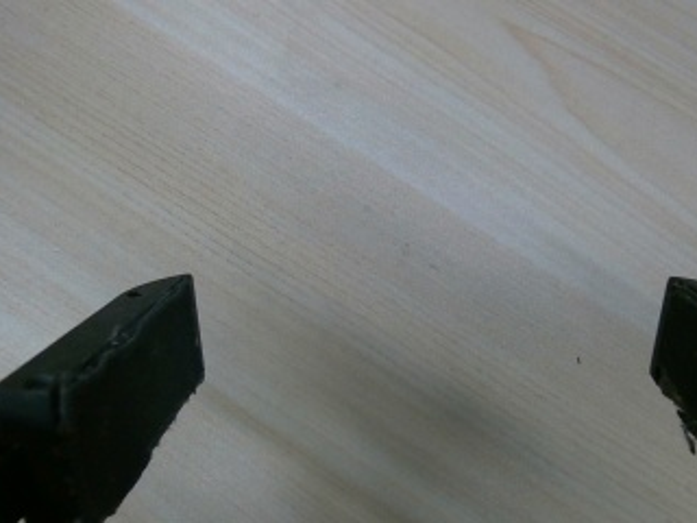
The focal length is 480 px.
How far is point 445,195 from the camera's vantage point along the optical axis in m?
0.15

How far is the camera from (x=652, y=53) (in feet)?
0.52

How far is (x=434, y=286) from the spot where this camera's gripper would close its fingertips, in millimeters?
30

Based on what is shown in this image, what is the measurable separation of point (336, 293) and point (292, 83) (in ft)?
0.23

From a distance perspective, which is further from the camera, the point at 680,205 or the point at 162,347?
the point at 680,205

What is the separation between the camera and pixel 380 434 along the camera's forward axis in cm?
13.2

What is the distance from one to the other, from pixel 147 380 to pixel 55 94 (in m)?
0.12

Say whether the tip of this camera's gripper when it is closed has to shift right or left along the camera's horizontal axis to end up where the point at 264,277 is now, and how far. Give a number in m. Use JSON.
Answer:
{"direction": "left", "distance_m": 0.042}

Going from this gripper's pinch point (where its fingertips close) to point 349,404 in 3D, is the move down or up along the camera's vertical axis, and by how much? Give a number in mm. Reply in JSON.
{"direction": "down", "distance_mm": 34}

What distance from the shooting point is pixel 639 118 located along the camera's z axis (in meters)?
0.15

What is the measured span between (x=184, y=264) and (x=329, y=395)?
5.7 centimetres

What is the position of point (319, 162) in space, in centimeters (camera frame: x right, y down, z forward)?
(-0.9, -3.1, 14.8)

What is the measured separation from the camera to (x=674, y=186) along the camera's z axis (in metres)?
0.15

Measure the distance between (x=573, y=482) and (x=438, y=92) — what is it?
125 millimetres

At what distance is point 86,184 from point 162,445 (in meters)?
0.08

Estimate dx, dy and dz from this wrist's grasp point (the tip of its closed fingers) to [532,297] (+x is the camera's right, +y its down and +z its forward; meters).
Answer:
(0.038, 0.004, 0.029)

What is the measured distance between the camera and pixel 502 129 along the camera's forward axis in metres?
0.15

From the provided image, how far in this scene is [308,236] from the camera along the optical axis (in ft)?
0.47

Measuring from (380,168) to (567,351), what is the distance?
80 millimetres

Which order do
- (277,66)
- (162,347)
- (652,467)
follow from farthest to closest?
(277,66) > (652,467) > (162,347)

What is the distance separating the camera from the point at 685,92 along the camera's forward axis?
15.5cm

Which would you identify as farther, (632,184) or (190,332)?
(632,184)

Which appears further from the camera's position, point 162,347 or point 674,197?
point 674,197

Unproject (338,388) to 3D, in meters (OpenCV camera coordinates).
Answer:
(-0.003, 0.036, 0.134)

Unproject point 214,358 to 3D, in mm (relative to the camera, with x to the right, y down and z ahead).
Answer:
(-37, 27, 136)

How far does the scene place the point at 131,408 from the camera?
72 mm

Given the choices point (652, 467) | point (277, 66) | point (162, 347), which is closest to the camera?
point (162, 347)
